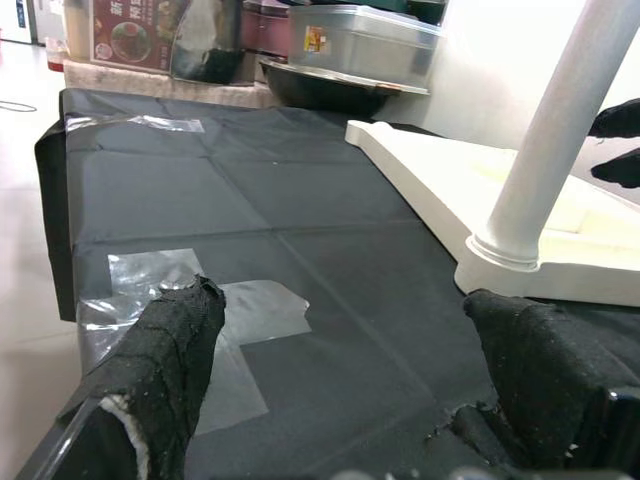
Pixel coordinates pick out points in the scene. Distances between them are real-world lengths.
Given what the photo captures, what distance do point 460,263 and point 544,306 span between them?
26.5 centimetres

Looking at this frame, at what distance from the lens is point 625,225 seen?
49.0cm

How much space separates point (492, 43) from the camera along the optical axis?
89.2cm

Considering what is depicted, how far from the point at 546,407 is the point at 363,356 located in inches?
6.56

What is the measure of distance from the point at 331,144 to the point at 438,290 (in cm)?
42.1

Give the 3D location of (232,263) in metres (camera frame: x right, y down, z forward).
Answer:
(-0.067, 0.016, 0.296)

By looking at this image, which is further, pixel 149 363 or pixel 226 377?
pixel 226 377

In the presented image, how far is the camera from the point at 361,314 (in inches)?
10.69

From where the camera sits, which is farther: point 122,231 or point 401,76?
point 401,76

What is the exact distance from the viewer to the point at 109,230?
303 mm

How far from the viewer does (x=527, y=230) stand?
30.4cm

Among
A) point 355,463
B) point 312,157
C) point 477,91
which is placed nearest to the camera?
point 355,463

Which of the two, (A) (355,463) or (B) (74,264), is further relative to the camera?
(B) (74,264)

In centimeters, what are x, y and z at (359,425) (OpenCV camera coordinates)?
(1.6, 8.5, 18.9)

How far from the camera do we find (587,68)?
25.5cm

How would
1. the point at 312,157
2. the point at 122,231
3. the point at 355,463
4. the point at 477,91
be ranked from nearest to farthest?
the point at 355,463 → the point at 122,231 → the point at 312,157 → the point at 477,91

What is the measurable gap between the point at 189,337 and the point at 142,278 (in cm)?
20.1

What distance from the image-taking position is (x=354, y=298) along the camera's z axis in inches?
11.28

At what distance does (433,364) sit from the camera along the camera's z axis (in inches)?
9.42

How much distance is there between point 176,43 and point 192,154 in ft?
2.262

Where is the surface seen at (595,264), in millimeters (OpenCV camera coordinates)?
(219, 19, 332)

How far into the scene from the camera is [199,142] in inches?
21.37

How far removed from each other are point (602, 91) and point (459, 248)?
6.35 inches
